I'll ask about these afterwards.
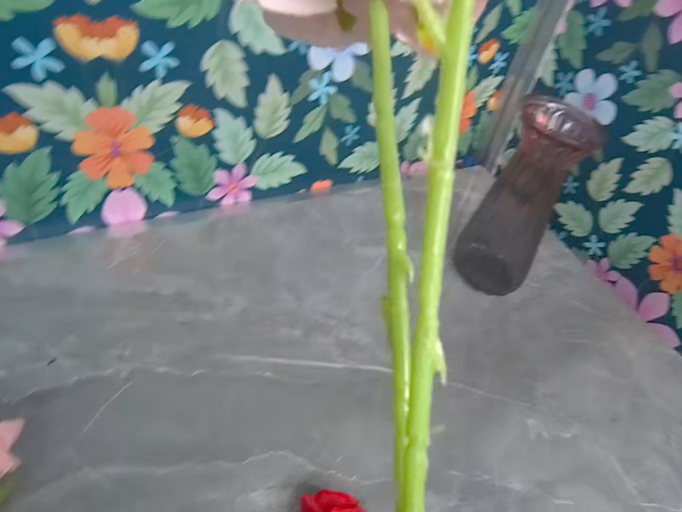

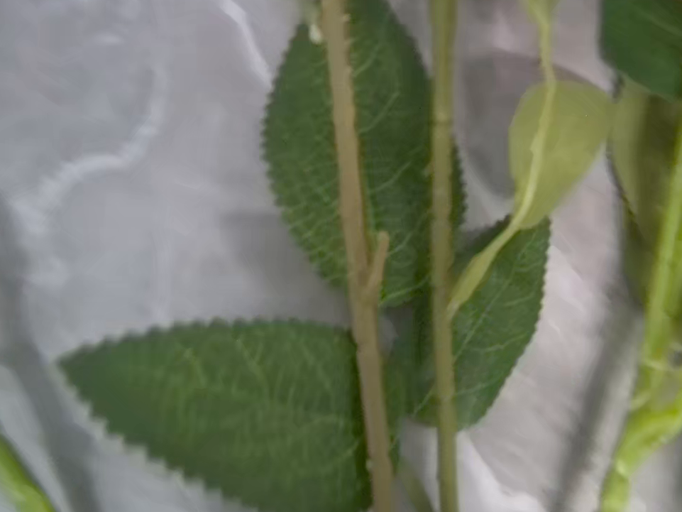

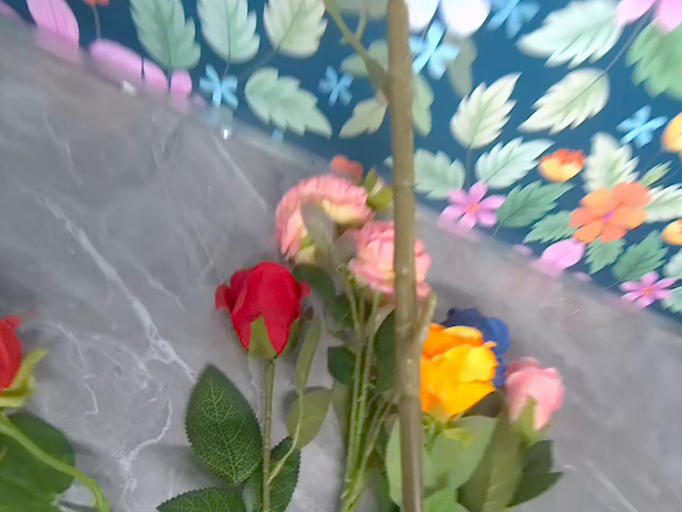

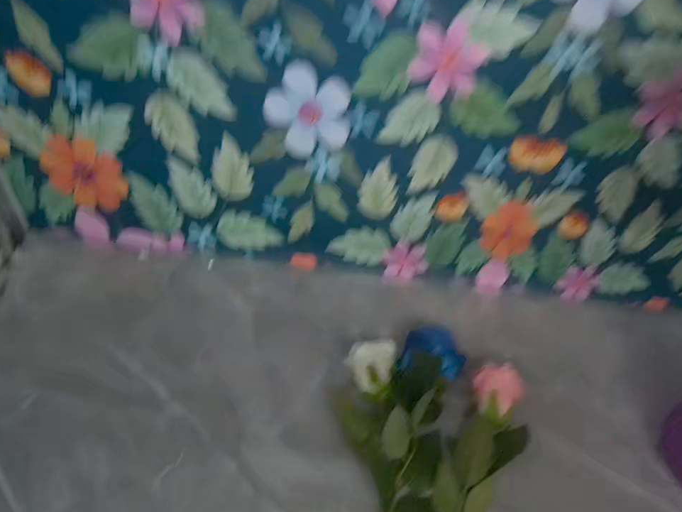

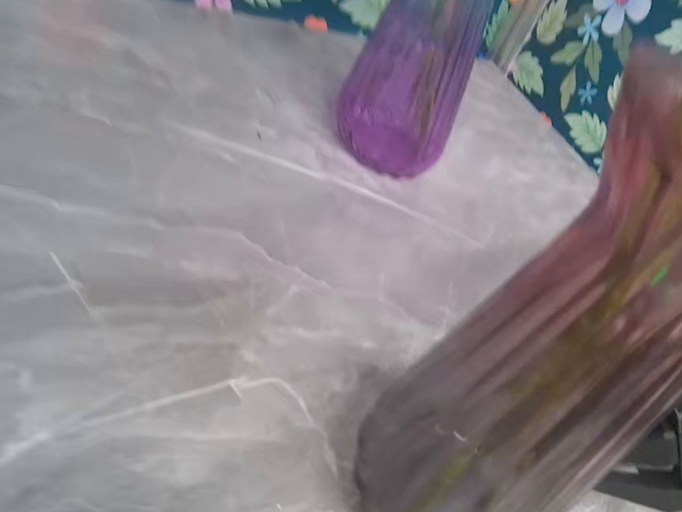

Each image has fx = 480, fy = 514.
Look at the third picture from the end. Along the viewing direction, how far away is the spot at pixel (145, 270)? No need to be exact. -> about 14 in
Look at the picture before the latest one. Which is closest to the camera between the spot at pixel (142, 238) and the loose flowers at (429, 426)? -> the loose flowers at (429, 426)
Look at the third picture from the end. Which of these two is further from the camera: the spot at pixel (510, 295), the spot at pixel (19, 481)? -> the spot at pixel (510, 295)
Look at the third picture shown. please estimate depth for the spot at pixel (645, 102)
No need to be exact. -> about 14 in
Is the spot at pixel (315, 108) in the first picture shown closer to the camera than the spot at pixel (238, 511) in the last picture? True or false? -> false
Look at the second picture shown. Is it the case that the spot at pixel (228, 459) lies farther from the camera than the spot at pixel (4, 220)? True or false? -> false
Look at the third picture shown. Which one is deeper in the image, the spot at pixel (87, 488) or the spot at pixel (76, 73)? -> the spot at pixel (76, 73)
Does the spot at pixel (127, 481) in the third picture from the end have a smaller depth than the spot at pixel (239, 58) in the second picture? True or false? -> false
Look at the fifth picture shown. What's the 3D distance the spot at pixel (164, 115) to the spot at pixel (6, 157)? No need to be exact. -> about 4 in
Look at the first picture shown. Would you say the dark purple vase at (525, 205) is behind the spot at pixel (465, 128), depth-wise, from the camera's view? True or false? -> false
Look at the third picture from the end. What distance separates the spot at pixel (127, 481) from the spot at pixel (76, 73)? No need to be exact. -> about 12 in
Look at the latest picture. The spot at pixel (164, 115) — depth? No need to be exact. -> about 15 in
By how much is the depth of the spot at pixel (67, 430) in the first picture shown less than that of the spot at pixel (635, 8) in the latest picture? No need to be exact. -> 9 in
